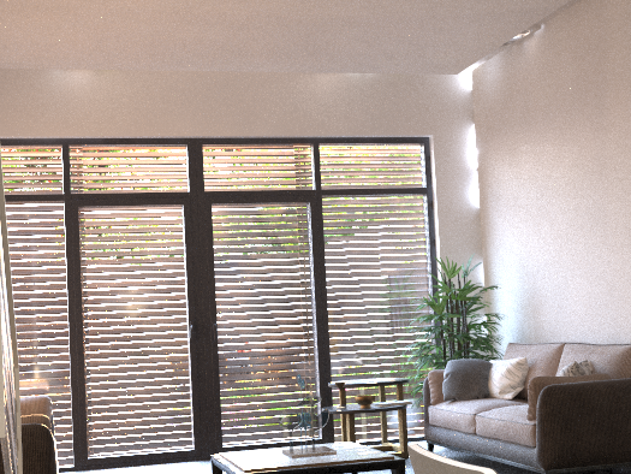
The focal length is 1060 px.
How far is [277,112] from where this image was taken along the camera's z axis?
990 centimetres

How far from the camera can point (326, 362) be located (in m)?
9.89

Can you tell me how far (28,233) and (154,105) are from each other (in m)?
1.59

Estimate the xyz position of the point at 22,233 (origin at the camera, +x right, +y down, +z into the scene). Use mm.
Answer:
(-2566, -24, 9423)

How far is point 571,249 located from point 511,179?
1275 millimetres

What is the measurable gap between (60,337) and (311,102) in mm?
3120

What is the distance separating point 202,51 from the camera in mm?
8745

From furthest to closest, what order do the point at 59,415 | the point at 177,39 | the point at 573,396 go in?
the point at 59,415 > the point at 177,39 > the point at 573,396

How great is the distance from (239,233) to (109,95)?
5.56ft

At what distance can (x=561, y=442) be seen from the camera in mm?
6640

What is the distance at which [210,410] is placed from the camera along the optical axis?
959 cm

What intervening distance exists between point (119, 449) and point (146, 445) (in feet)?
0.76

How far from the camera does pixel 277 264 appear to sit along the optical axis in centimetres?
994

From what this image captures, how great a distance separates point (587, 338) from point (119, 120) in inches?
176

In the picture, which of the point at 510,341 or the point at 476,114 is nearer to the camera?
the point at 510,341

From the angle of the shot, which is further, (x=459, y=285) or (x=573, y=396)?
(x=459, y=285)

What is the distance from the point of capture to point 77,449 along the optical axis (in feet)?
30.5

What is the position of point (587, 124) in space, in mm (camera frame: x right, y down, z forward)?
(2104, -870, 8189)

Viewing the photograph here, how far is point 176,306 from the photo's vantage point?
381 inches

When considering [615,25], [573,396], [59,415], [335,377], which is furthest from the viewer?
[335,377]

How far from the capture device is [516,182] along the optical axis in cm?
947

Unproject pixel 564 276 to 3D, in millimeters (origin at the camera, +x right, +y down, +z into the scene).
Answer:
(2033, 319, 8625)
